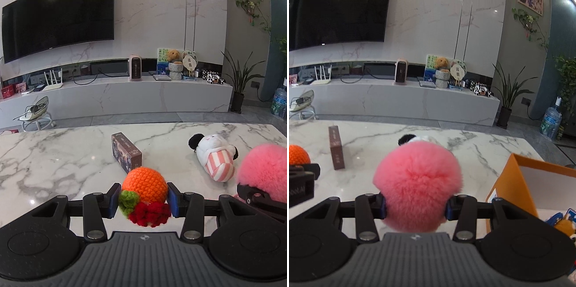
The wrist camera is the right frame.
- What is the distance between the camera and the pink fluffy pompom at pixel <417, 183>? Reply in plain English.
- Somewhere near 9.5 centimetres.
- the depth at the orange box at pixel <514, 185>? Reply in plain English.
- Depth: 19.4 centimetres.
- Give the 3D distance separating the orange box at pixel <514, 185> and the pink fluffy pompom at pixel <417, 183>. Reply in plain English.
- Estimated: 15.7 centimetres.
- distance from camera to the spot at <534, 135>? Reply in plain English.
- Close to 182.6 centimetres.
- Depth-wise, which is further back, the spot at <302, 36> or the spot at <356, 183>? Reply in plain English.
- The more distant is the spot at <302, 36>.
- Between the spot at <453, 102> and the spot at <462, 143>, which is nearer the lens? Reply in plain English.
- the spot at <462, 143>
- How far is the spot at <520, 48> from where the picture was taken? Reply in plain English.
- It's roughly 155.0 centimetres from the lens.
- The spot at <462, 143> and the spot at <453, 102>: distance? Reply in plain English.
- They're about 112.9 centimetres apart.
